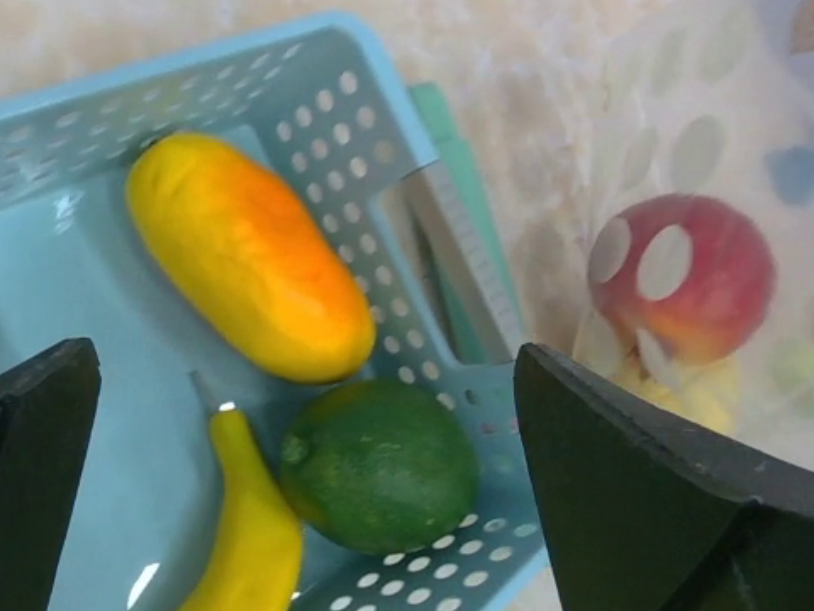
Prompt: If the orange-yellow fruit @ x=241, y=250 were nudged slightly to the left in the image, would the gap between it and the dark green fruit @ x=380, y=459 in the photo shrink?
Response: no

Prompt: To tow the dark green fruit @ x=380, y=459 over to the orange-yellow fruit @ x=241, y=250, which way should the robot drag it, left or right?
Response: left

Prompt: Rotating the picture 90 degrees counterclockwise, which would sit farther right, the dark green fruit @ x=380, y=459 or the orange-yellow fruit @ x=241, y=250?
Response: the dark green fruit

